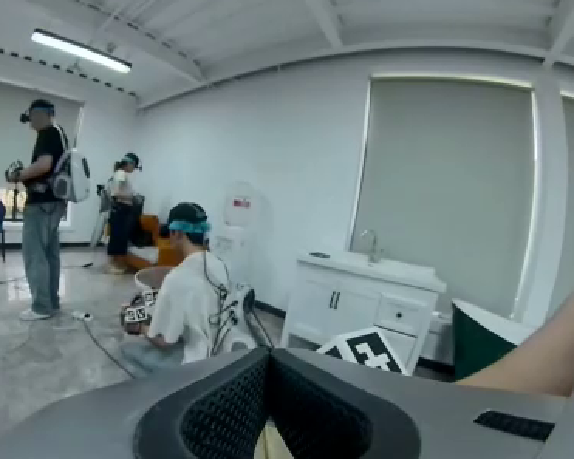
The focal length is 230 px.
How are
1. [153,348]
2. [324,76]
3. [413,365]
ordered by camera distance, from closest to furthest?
1. [153,348]
2. [413,365]
3. [324,76]

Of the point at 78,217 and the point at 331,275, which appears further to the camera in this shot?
the point at 78,217

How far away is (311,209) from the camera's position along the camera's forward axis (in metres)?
2.346

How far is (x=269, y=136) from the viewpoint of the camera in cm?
256.1

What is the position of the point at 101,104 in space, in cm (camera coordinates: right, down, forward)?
(-327.2, -231.4, 316.1)

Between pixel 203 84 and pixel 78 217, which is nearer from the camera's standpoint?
pixel 203 84

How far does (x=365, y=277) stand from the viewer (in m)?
1.549

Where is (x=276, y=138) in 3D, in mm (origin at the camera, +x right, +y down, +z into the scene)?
(-110, -1028, 2531)

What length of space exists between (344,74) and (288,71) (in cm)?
67.5

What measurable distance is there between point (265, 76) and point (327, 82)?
2.713 ft

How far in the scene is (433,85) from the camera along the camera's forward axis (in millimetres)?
1882

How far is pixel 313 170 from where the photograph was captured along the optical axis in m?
2.348

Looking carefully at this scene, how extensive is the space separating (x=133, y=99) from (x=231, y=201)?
351.2 centimetres

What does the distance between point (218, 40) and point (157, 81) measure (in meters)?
1.626

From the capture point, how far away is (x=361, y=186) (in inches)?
85.91

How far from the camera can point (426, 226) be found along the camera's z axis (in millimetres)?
1944

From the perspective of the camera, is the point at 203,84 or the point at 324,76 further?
the point at 203,84

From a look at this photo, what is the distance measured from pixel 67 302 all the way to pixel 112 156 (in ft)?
10.350

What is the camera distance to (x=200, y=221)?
101.4 cm

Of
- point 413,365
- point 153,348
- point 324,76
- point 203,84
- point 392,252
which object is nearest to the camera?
point 153,348

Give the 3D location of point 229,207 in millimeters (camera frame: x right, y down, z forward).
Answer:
(-591, -228, 2366)

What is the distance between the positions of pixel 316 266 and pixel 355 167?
1078 millimetres

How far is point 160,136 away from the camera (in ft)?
11.351
